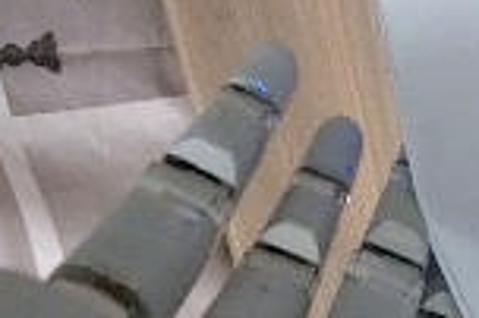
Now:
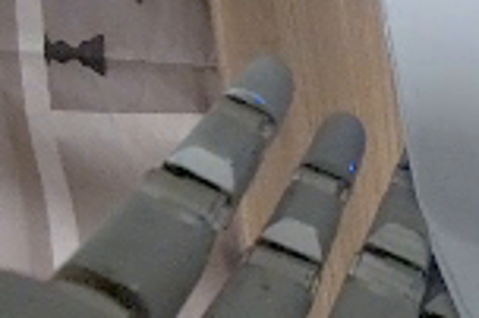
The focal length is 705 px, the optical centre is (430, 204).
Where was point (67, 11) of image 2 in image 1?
[11, 11]
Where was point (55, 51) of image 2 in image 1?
[6, 56]
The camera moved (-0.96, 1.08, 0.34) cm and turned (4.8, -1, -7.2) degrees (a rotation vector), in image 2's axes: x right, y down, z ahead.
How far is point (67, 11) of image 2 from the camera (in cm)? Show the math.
In image 1: (11, 11)
Lens distortion: small, but non-square pixels can throw off triangulation
Estimated depth ≈ 52.7 cm
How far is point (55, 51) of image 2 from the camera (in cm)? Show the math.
In image 1: (6, 56)
Lens distortion: small, but non-square pixels can throw off triangulation
Estimated depth ≈ 51.8 cm
